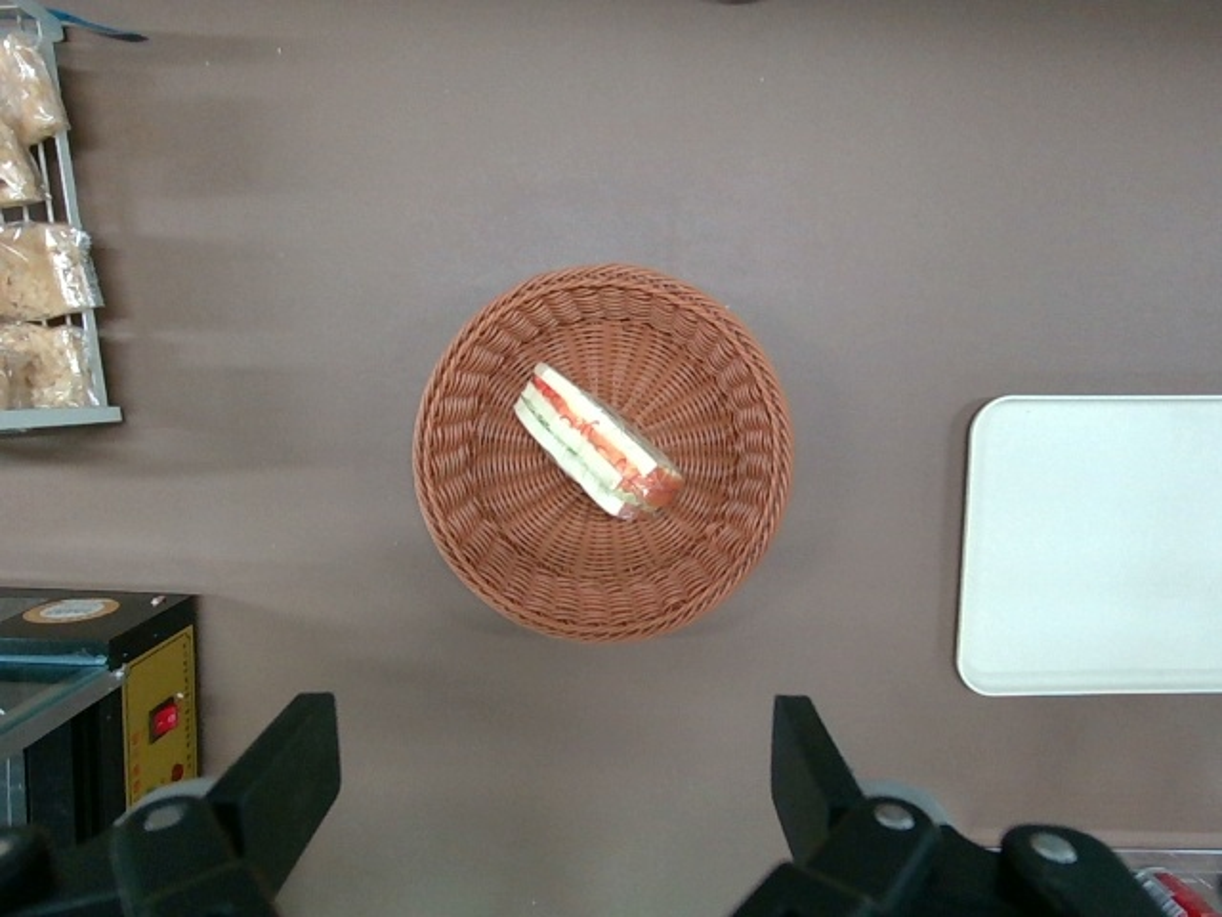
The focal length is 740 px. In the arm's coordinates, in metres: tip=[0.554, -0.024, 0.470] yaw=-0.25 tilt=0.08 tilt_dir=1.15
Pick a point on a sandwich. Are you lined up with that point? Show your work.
Sandwich: pixel (596, 446)
Going straight down, the gripper lands at: (589, 499)
Error right in the picture ≈ 0.005 m
Error up in the picture ≈ 0.035 m
Picture right, in the arm's axes = (cos(yaw), sin(yaw)) = (cos(-0.25), sin(-0.25)) = (0.969, -0.247)
Picture up, in the arm's axes = (-sin(yaw), cos(yaw)) = (0.247, 0.969)
Move = error right × picture right + error up × picture up = 0.005 × (0.969, -0.247) + 0.035 × (0.247, 0.969) = (0.013, 0.033) m
Goal = tip + move = (0.554, -0.024) + (0.013, 0.033) = (0.567, 0.009) m
Length of the move = √(0.013² + 0.033²) = 0.035 m
Lined up (within 0.02 m)? 0.035 ≥ 0.02, so no
